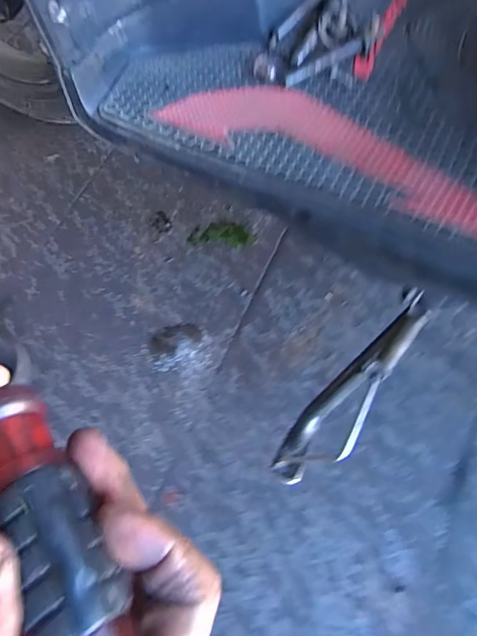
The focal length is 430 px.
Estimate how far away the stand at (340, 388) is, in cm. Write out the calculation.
Endpoints: (421, 290), (291, 485)
Actual size ≈ 19.9 cm
Apparent size = √((421 − 291)² + (485 − 290)²) = 234 px
Depth = focal length × actual size ÷ apparent size = 430 × 19.9 ÷ 234 = 36.6 cm
